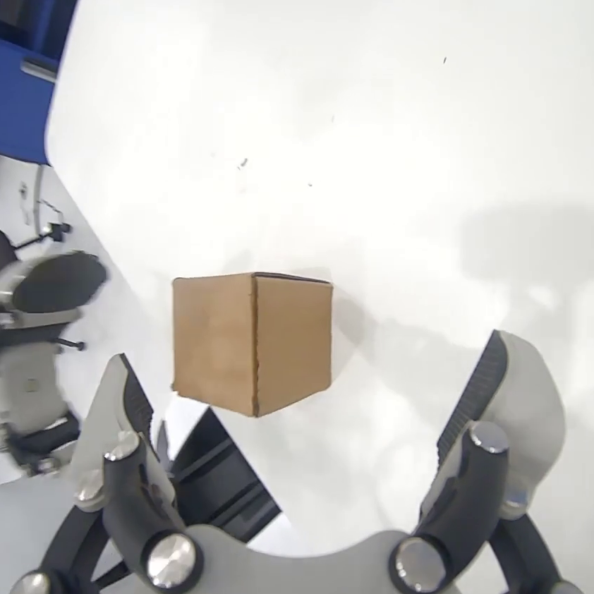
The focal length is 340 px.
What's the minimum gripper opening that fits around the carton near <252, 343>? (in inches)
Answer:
Something like 4.3 in.
